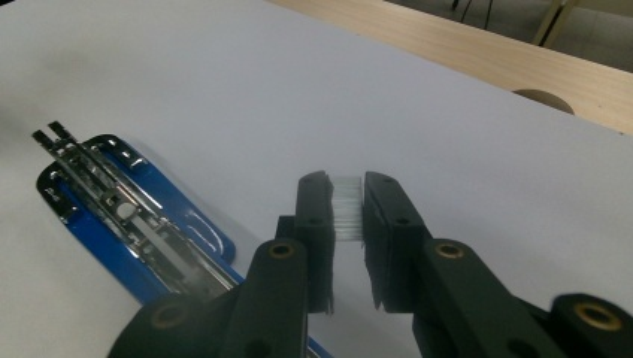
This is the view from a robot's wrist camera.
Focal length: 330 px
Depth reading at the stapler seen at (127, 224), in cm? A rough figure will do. around 15 centimeters
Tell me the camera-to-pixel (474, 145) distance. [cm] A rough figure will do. around 20 centimeters
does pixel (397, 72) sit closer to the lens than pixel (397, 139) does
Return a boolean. false
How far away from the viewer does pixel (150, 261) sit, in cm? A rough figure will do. around 14 centimeters
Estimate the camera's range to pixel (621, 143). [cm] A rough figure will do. around 20 centimeters
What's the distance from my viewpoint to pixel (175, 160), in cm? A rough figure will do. around 22 centimeters
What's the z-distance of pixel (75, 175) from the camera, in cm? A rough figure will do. around 18 centimeters
